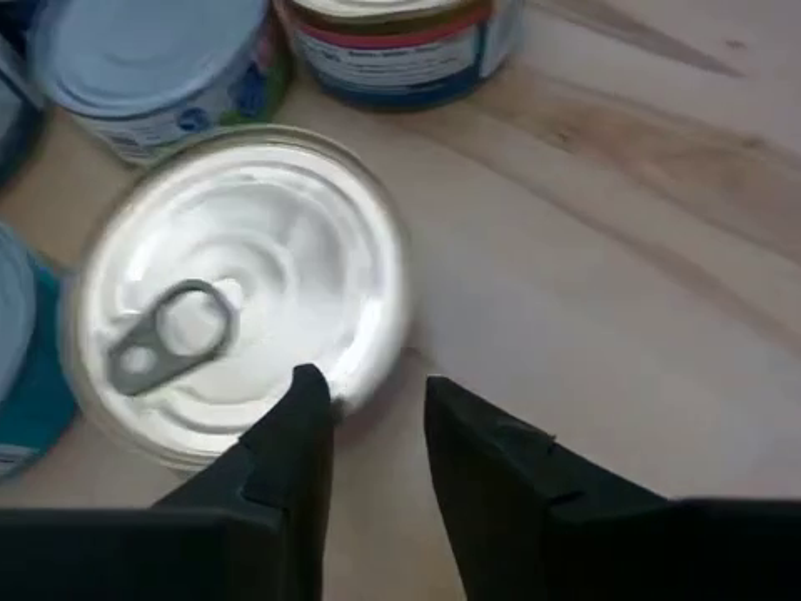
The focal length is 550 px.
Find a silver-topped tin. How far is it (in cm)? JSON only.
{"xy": [256, 217], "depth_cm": 13.0}
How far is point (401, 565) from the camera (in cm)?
13.9
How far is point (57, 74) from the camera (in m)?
0.185
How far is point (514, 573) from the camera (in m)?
0.067
